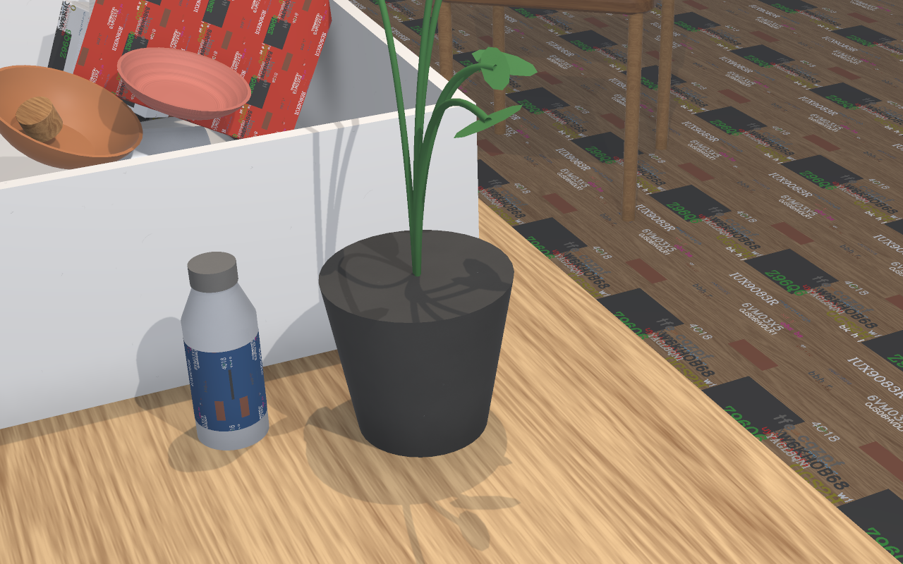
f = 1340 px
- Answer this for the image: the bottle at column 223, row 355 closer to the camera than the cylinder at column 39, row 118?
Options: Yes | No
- Yes
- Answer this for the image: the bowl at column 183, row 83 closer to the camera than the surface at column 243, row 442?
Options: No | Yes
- No
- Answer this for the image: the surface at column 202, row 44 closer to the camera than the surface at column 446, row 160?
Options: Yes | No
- No
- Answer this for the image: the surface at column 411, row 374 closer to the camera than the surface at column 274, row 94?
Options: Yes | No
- Yes
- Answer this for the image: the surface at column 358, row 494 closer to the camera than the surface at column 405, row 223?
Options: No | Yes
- Yes
